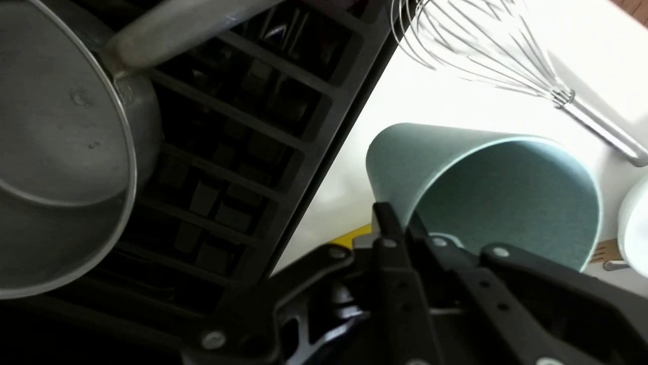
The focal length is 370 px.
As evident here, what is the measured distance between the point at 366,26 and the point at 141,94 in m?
0.17

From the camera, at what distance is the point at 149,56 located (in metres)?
0.20

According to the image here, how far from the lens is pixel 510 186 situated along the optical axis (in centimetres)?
19.6

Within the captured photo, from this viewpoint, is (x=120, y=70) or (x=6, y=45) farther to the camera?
(x=6, y=45)

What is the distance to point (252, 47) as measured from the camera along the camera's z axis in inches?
10.90

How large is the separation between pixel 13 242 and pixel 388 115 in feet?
1.03

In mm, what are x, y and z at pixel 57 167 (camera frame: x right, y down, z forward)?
(-217, -15, 300)

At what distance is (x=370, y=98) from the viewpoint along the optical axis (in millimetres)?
337

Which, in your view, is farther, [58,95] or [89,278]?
[89,278]

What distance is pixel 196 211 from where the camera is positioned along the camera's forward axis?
0.37 meters

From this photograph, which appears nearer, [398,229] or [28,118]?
[398,229]

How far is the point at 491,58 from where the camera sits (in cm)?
32.1

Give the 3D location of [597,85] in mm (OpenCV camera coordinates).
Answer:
(246, -91, 338)

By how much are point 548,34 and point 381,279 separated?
0.32 m

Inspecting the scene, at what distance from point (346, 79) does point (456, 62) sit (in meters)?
0.11

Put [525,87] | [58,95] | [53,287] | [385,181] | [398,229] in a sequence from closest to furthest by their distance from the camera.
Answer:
[398,229] → [385,181] → [53,287] → [58,95] → [525,87]

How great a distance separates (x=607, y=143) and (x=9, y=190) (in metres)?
0.51

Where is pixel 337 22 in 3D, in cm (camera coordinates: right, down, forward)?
(0.8, -12.3, 28.1)

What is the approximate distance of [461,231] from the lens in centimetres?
21.8

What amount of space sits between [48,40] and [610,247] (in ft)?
1.81

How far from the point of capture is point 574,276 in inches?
4.23

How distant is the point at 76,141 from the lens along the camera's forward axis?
294 millimetres

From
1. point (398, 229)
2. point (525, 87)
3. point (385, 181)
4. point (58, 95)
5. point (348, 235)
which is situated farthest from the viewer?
point (348, 235)
